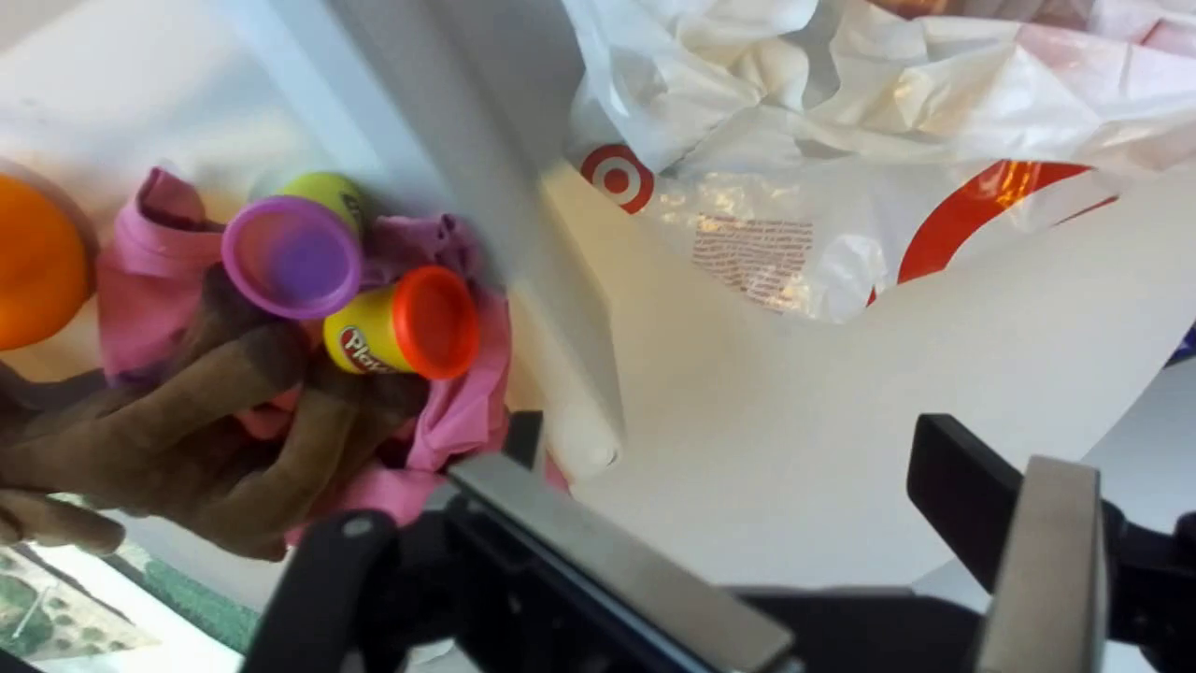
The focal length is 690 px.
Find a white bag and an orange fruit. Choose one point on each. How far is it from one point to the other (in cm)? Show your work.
White bag: at (897, 104), depth ≈ 27.8 cm
Orange fruit: at (37, 266), depth ≈ 28.3 cm
Offset in the image plane ≈ 35.9 cm
Depth offset = 28.3 - 27.8 = 0.5 cm
Straight-line distance = √(offset in the image plane² + depth offset²) = √(35.9² + 0.5²) = 35.9 cm
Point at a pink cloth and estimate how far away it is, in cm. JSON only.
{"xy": [467, 412], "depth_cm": 33.9}
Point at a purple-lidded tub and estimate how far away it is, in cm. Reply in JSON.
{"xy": [308, 244], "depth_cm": 26.8}
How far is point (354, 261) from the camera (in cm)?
27.1
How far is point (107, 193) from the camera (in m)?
0.30
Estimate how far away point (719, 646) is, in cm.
7.2
